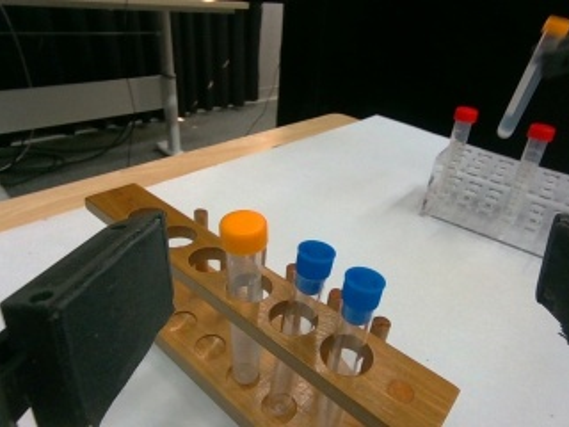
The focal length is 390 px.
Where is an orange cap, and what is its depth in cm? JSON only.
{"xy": [244, 228], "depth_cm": 16.6}
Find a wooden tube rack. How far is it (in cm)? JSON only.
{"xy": [397, 395], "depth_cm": 15.1}
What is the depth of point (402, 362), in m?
0.17
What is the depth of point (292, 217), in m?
0.42
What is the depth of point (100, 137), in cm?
204.4
